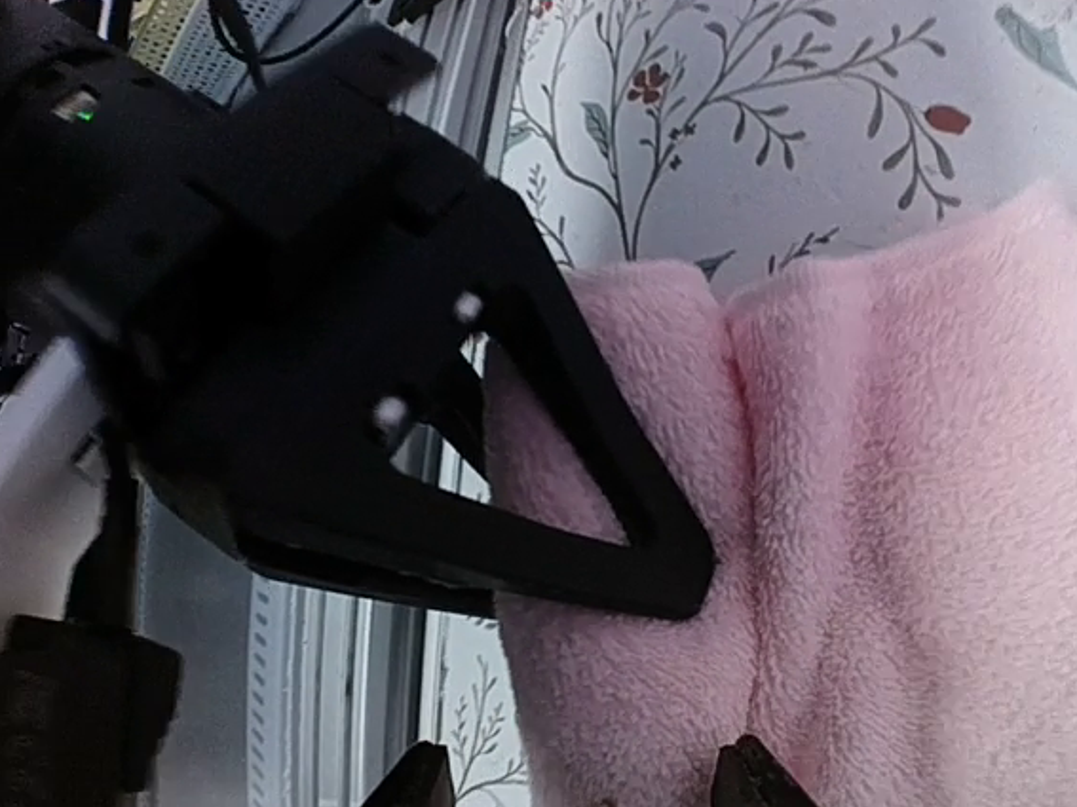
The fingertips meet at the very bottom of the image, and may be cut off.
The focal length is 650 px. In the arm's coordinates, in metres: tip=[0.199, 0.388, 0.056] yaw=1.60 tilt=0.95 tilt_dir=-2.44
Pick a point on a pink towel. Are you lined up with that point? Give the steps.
Pink towel: pixel (916, 433)
Going straight down, the gripper lands at: (618, 757)
Gap right in the picture ≈ 0.047 m
Gap up in the picture ≈ 0.053 m
Picture right, in the arm's axes = (cos(yaw), sin(yaw)) = (cos(1.60), sin(1.60)) = (-0.029, 1.000)
Picture up, in the arm's axes = (-sin(yaw), cos(yaw)) = (-1.000, -0.029)
Move = gap right × picture right + gap up × picture up = 0.047 × (-0.029, 1.000) + 0.053 × (-1.000, -0.029) = (-0.054, 0.045) m
New position = tip + move = (0.199, 0.388) + (-0.054, 0.045) = (0.145, 0.433) m
Distance to move = √((-0.054)² + 0.045²) = 0.070 m
Lined up (within 0.02 m)? 0.070 ≥ 0.02, so no
